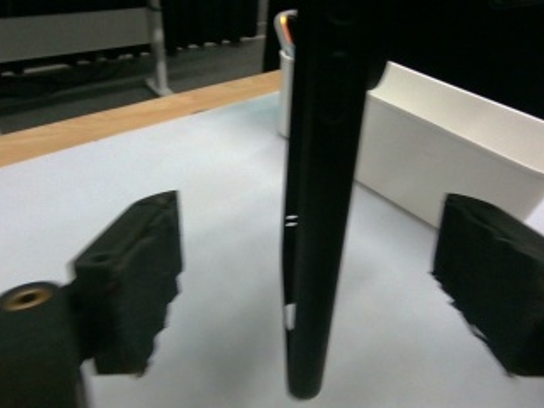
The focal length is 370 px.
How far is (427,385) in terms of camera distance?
22.9cm

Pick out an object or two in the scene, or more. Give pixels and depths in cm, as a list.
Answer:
- case (323, 169): 8.0 cm

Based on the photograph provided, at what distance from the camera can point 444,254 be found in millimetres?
96

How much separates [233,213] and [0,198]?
0.650 feet

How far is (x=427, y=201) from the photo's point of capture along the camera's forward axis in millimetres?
332

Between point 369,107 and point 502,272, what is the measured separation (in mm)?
279

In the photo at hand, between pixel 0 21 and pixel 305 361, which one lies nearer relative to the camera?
pixel 305 361

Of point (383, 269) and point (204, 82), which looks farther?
point (204, 82)

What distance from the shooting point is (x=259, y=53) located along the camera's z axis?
2.47 m

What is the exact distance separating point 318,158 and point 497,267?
4.4 centimetres

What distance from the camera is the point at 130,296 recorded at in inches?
2.70

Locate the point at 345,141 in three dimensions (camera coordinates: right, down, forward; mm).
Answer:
(15, -13, 77)

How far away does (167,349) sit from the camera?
230mm

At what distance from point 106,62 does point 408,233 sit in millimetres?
2149

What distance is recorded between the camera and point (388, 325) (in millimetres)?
259

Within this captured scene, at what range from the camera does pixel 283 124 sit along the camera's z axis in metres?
0.43

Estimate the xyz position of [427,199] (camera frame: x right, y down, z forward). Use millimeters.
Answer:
(140, -4, 331)

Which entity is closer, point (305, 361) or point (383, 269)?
point (305, 361)
